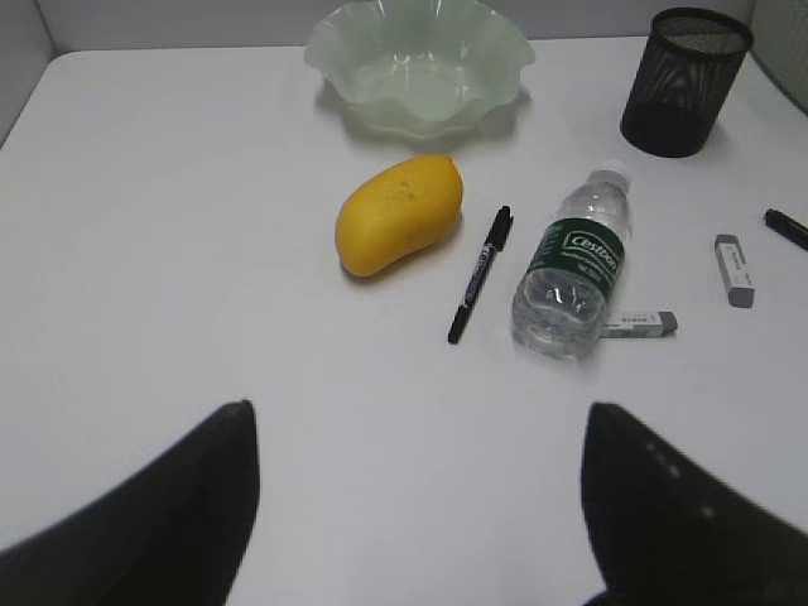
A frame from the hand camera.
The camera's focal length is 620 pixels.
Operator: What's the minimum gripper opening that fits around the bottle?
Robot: around 2.1 inches
